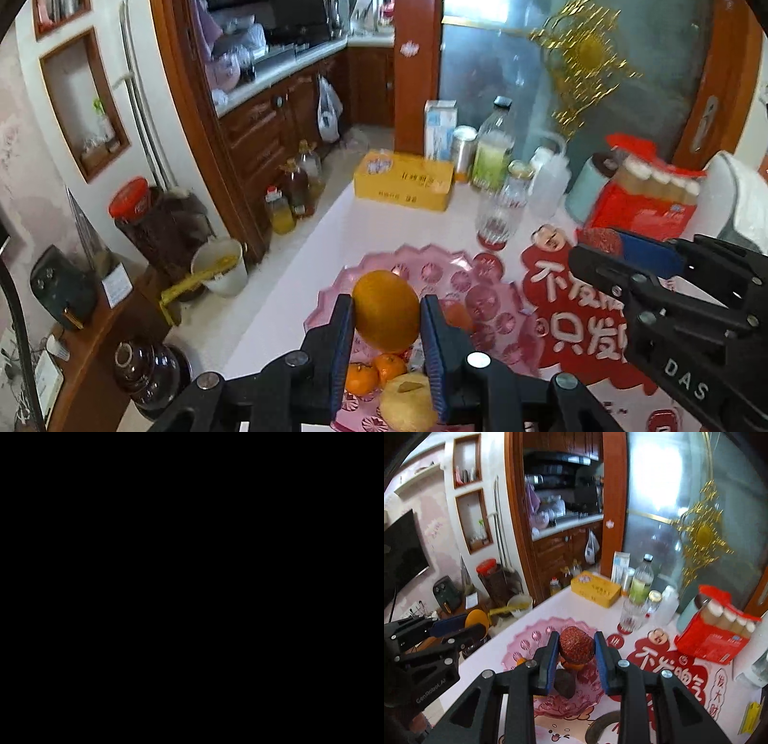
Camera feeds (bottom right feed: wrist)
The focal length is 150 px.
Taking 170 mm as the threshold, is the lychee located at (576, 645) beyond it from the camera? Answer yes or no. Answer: No
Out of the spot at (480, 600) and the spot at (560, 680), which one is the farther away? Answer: The spot at (480, 600)
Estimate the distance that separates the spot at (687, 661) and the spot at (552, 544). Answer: 1403 mm
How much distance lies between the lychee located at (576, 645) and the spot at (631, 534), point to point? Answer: 542 mm
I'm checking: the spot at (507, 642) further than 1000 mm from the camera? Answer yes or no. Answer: No
